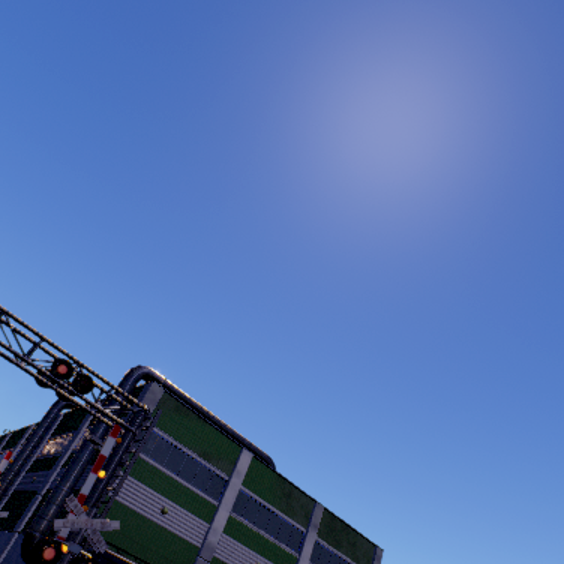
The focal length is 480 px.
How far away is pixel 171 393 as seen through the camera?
95.6 ft

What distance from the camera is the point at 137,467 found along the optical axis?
2618 cm

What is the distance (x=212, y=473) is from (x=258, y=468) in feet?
12.7

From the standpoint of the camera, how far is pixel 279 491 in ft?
107

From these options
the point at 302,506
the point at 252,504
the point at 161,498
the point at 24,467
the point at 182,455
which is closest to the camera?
the point at 161,498

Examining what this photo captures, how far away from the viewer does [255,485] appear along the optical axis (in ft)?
103

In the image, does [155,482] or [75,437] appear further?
[75,437]

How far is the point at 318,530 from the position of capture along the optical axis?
33701 millimetres

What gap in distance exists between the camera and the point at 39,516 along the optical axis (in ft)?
74.4

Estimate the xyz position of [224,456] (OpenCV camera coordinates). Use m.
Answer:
(-3.89, 12.08, 30.41)

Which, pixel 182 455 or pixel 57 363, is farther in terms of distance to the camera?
pixel 182 455

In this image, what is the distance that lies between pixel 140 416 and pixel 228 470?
16.1 meters

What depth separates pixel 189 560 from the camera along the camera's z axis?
26.2 m

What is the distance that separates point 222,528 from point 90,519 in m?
17.7

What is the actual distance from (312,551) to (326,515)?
9.55ft

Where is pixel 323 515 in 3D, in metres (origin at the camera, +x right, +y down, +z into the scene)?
(3.15, 18.38, 34.51)

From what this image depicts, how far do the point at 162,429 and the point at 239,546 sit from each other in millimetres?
9339

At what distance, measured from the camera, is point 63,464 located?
30420 millimetres

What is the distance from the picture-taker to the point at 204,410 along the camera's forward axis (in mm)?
31489

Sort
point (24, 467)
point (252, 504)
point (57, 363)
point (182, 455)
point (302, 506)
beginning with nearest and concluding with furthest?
point (57, 363)
point (182, 455)
point (252, 504)
point (302, 506)
point (24, 467)

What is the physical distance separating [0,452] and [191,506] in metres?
31.6

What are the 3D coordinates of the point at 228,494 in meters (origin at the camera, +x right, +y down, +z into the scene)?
(-3.51, 14.25, 29.38)
